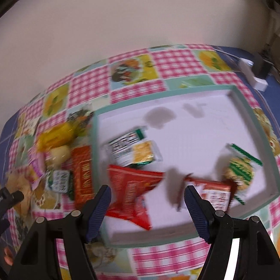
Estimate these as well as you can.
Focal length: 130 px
Of the green-and-yellow packet at (131,150) and the yellow packet at (58,133), the shallower in depth is the green-and-yellow packet.
Seen from the camera, the orange-red packet at (82,172) lies further off than the green-striped packet at (239,170) by about 5.8cm.
From the lens, the spot at (240,106) is about 20.2cm away.
